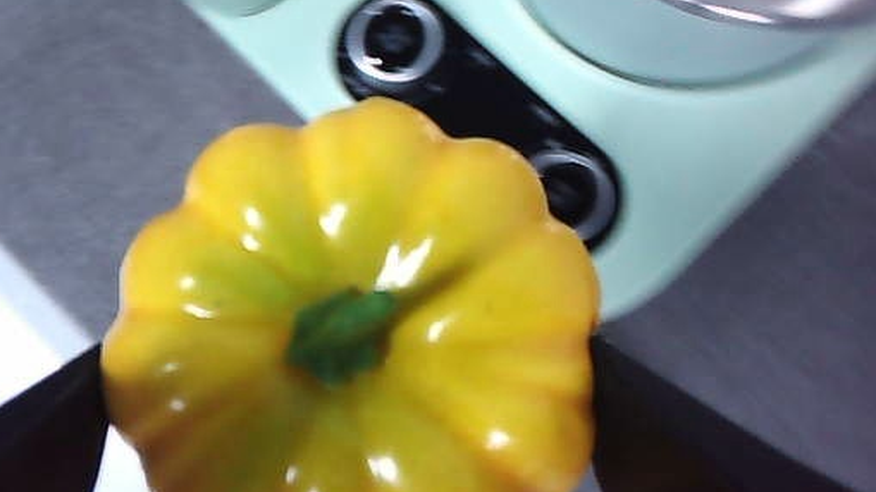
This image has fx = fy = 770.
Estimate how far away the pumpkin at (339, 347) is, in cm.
11.0
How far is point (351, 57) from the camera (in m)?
0.301
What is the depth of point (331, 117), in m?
0.124
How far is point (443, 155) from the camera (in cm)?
12.1
